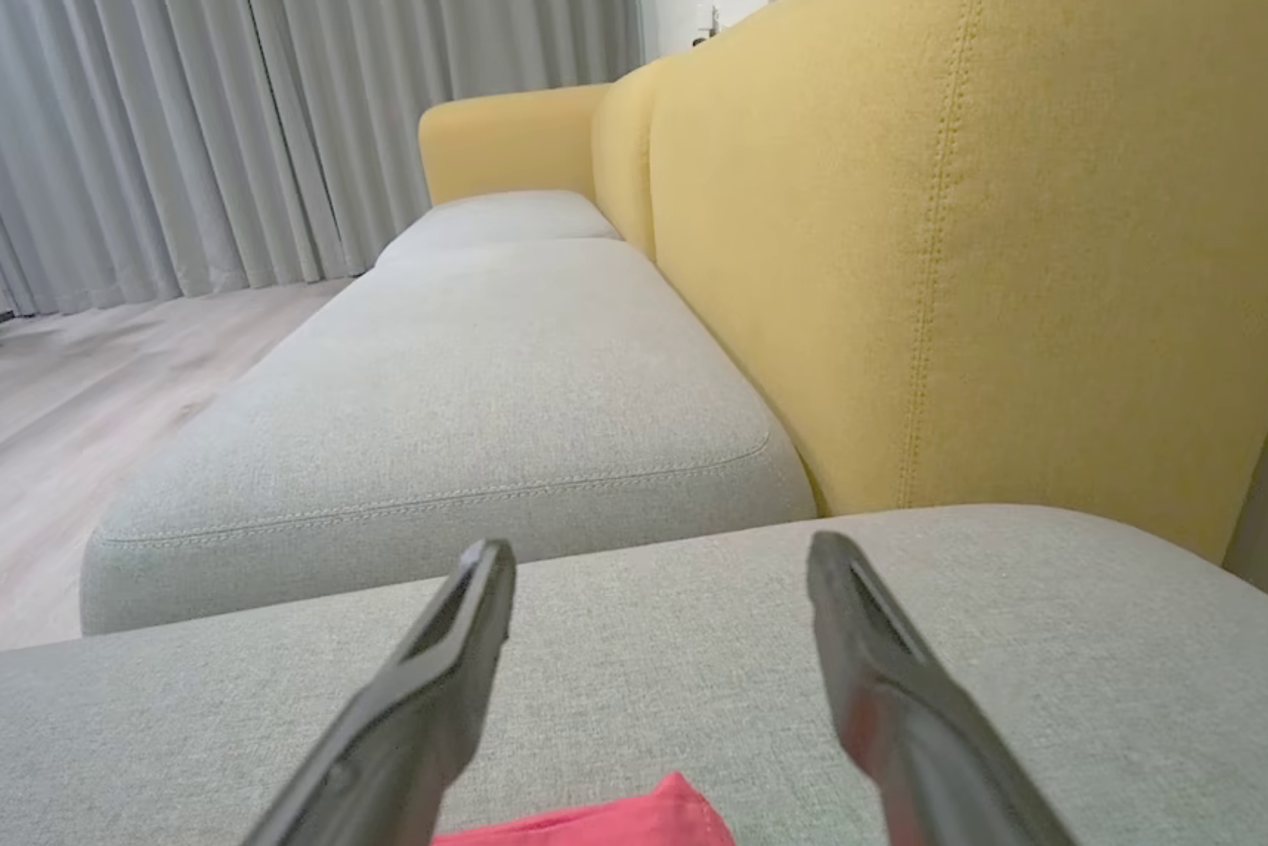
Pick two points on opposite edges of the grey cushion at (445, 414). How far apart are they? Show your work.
Actual size ≈ 49.8 cm
Edge pixels: (148, 463), (733, 368)
Size in the image = √((733 − 148)² + (463 − 368)²) = 593 px
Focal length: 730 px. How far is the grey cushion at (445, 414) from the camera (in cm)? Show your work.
Distance = focal length × actual size ÷ size in the image = 730 × 49.8 ÷ 593 = 61.3 cm
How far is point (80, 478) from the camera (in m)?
1.47
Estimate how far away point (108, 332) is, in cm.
272.5
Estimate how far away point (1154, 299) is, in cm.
43.6
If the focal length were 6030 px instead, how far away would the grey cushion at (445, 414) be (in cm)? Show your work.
Distance = focal length × actual size ÷ size in the image = 6030 × 49.8 ÷ 593 = 506.4 cm
